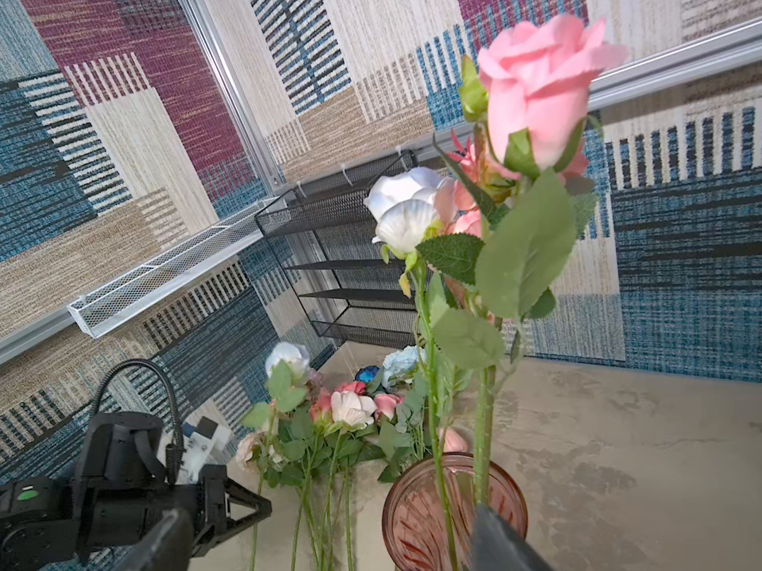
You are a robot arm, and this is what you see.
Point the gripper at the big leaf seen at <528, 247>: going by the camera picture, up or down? Up
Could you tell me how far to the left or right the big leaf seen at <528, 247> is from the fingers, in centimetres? Right 10.1cm
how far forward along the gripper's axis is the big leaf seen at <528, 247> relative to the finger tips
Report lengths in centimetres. 13.3cm
